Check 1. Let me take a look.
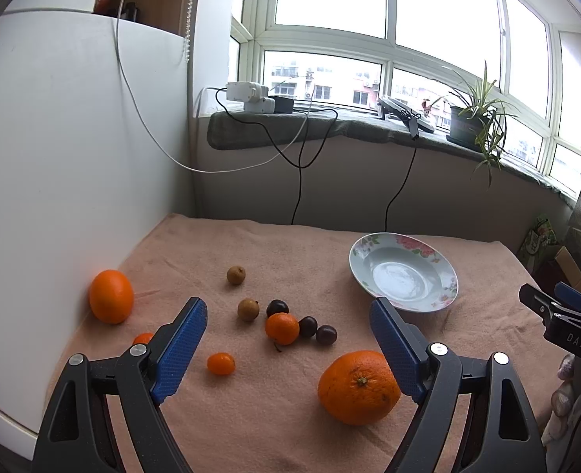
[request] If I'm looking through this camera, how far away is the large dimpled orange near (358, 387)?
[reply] approx. 15.7 cm
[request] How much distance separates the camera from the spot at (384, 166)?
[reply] approx. 52.2 cm
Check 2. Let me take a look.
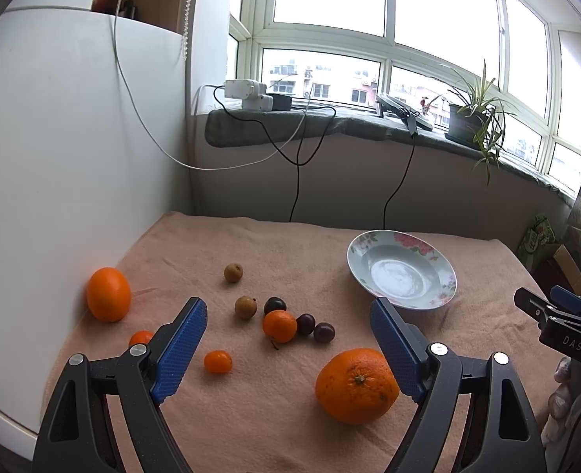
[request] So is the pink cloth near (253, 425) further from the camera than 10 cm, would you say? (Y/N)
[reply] Y
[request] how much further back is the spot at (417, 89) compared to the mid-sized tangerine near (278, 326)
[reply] approx. 79.8 cm
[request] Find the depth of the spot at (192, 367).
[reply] approx. 20.6 cm
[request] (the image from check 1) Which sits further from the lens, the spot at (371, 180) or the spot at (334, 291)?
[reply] the spot at (371, 180)
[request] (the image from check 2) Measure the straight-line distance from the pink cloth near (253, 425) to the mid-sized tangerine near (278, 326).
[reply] approx. 10.6 cm
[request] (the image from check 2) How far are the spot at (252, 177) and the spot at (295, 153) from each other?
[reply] approx. 11.6 cm
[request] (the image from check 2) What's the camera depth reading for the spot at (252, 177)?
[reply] approx. 55.4 cm
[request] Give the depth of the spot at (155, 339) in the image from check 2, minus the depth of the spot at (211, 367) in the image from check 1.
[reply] -12.4 cm
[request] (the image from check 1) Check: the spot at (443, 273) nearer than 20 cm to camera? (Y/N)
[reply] N
